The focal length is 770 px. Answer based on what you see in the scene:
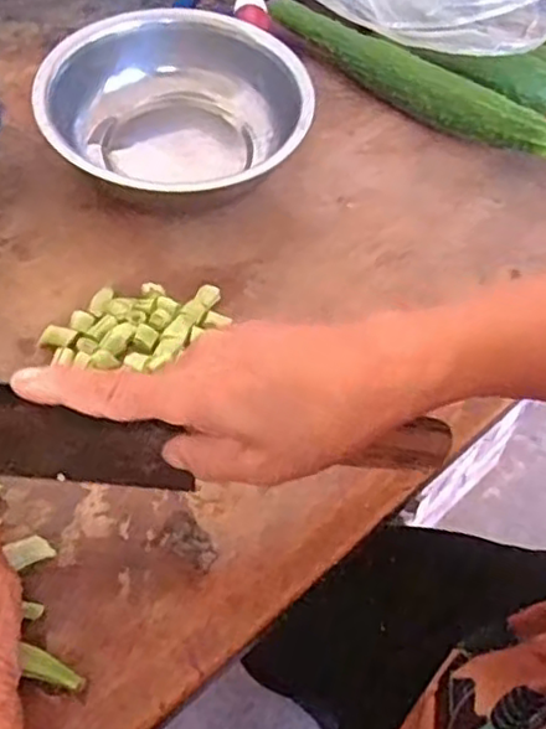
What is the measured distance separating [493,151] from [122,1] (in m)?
0.395

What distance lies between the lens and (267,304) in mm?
536

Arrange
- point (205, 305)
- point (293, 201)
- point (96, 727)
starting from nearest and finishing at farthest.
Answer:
point (96, 727)
point (205, 305)
point (293, 201)

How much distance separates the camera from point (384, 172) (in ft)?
1.991

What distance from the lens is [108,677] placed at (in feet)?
1.356

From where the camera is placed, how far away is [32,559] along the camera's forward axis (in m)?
0.427

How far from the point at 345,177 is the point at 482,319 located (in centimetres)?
30.8

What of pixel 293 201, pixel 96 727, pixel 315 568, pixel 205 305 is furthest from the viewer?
pixel 293 201

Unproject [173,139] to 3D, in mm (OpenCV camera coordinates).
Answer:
(-81, -184, 611)

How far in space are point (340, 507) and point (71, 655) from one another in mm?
163

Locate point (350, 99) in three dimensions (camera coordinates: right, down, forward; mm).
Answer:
(68, -232, 651)

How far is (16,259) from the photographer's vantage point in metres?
0.540

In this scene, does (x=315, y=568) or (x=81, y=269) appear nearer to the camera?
(x=315, y=568)

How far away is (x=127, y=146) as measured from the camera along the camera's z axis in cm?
59.7

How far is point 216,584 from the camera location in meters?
0.437

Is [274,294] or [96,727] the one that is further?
[274,294]

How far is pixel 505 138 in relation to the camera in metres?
0.595

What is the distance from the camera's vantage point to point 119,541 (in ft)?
1.461

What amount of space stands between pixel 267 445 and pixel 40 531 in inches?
7.44

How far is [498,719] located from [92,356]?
1.007ft

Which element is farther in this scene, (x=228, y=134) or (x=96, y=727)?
(x=228, y=134)

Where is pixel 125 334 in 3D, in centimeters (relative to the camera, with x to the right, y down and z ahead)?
(-9.6, -2.2, 50.5)

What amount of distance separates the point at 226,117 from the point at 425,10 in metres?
0.206
